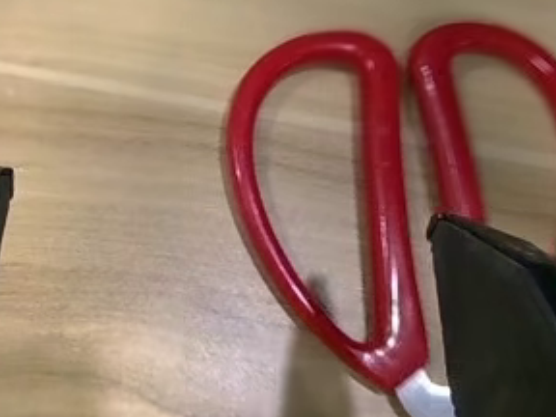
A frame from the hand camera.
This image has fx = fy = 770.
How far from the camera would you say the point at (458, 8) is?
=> Approximately 19.3 centimeters.
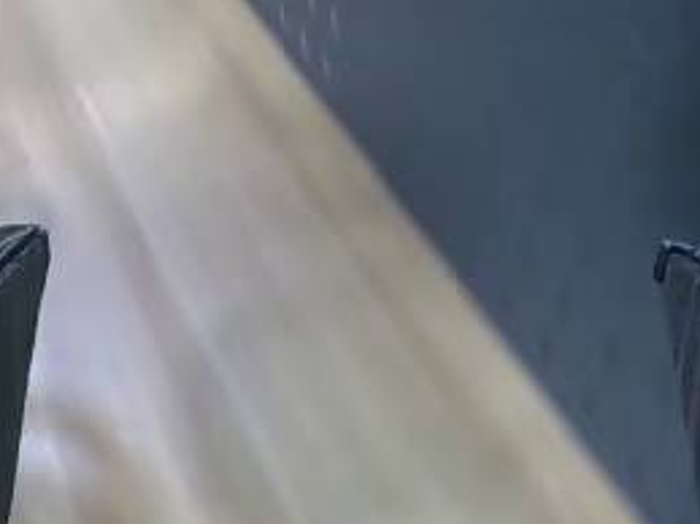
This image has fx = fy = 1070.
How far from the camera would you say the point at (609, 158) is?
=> Approximately 31.2 centimeters.
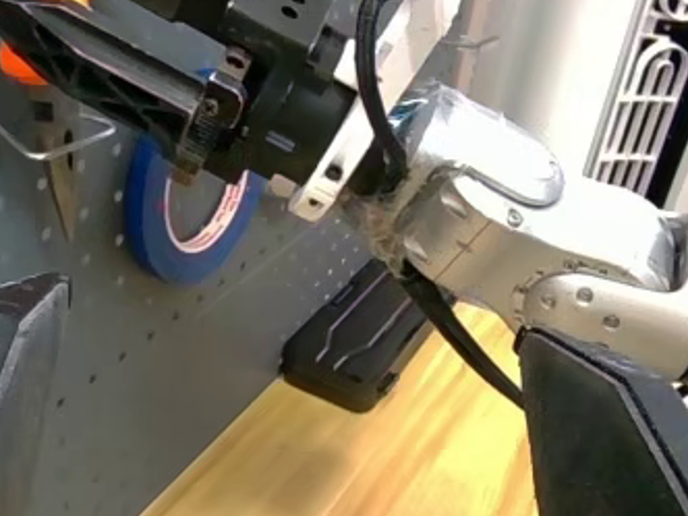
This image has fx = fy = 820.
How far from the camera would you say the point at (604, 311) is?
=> Approximately 28.6 centimeters.
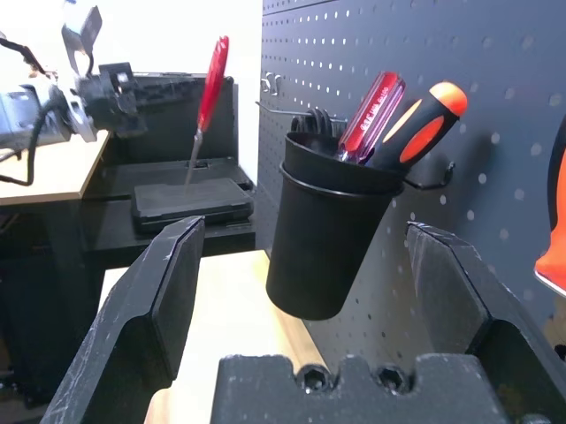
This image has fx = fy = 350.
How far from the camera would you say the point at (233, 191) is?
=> Approximately 108.8 centimeters.
